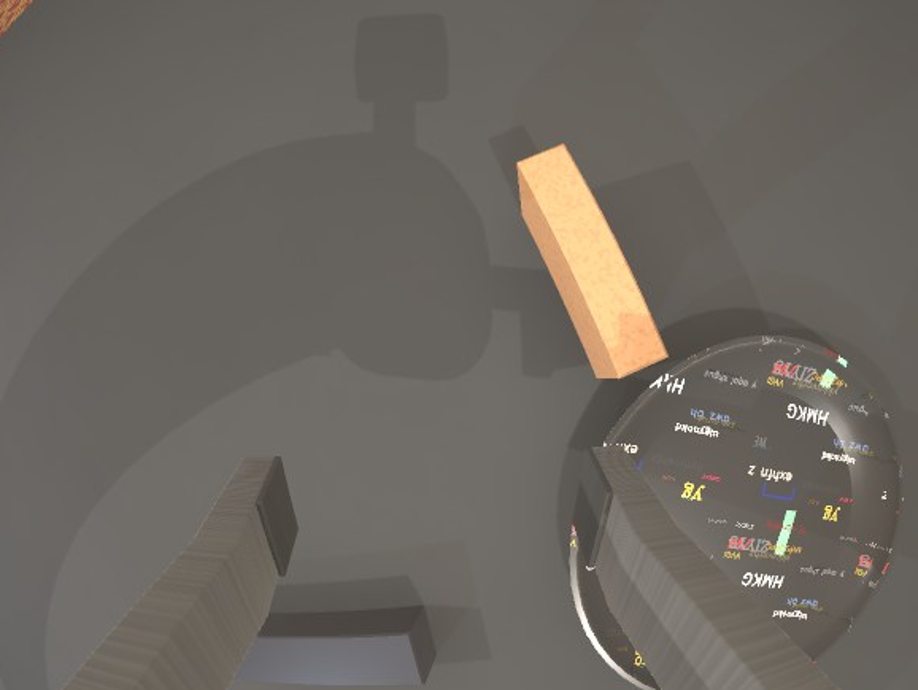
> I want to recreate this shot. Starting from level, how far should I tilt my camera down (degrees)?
80
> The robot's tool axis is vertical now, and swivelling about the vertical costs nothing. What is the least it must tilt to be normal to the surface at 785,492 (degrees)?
0
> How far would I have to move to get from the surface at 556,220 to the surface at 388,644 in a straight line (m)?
0.15
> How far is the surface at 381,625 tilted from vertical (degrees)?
0
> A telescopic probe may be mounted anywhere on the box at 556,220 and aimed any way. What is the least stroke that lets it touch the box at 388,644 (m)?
0.11
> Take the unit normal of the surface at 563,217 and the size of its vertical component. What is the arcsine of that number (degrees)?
90
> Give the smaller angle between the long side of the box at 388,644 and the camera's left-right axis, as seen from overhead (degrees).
13
